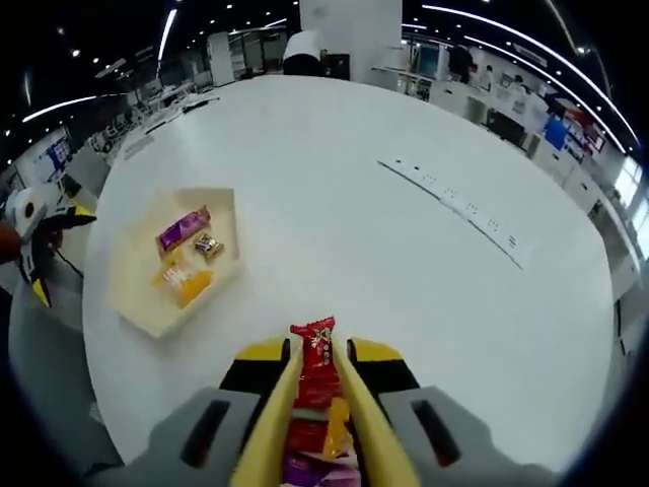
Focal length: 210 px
Of the red packet near <315, 367> and the bench near <385, 233>, the one with the larger depth is the bench.
As for the point at <454, 348> and the point at <400, 215>, the farther away is the point at <400, 215>.
Relative to the point at <138, 249>, the point at <394, 72> is further back by 138 centimetres.
The picture puts the point at <459, 87> at a depth of 125 centimetres.
The segment joining the bench near <385, 233> and the red packet near <315, 367> has a length of 17 centimetres.
The vector from the point at <394, 72> to the point at <400, 215> has a length of 237 centimetres.
As the crow flies, the point at <245, 342> to the point at <138, 249> is 22 centimetres.
